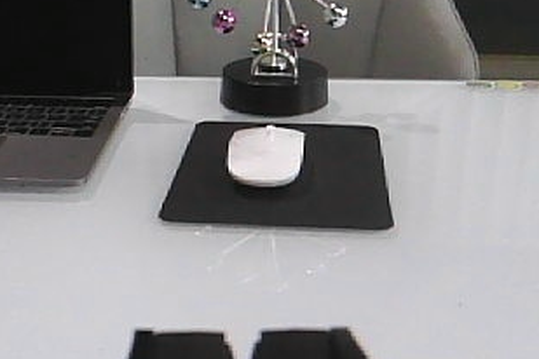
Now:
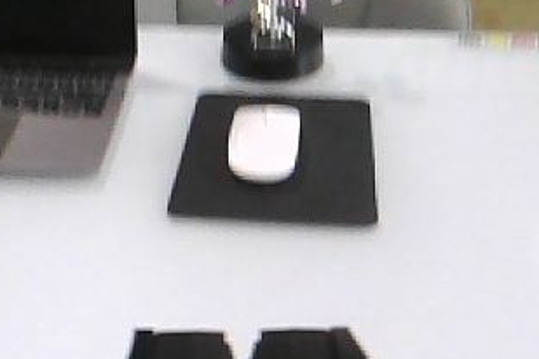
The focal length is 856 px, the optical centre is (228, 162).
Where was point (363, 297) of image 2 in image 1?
[379, 292]
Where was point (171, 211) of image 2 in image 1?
[165, 217]
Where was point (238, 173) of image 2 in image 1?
[237, 179]
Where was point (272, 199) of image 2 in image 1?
[275, 206]
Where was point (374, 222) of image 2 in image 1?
[384, 229]
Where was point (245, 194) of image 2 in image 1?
[245, 201]
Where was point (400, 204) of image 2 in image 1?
[412, 216]
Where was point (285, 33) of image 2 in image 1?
[287, 60]
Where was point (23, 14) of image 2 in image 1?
[15, 48]
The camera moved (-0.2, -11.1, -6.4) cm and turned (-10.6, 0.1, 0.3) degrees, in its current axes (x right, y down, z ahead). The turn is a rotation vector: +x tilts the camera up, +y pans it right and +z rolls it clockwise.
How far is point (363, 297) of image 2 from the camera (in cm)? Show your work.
Same point in image 1: (379, 292)
Lens distortion: small
Corrected for the turn = (379, 292) rotated by (10.6, -0.1, -0.3) degrees = (376, 132)
Shift in y = 132 - 297 = -165 px
Pixels from centre = 132 - 162 = -30 px
Depth = (focal length * move down - pixels from centre * move ahead) / shift = (856 * (-11.1) - (-30) * (-6.4)) / (-165) = (-9501.6 - 192) / (-165) = -9693.6 / (-165) = 58.7 cm
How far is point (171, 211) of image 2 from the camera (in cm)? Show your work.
Same point in image 1: (165, 217)
Lens distortion: small
Corrected for the turn = (165, 217) rotated by (10.6, -0.1, -0.3) degrees = (163, 58)
Shift in y = 58 - 211 = -153 px
Pixels from centre = 58 - 162 = -104 px
Depth = (focal length * move down - pixels from centre * move ahead) / shift = (856 * (-11.1) - (-104) * (-6.4)) / (-153) = (-9501.6 - 665.6) / (-153) = -10167.2 / (-153) = 66.5 cm
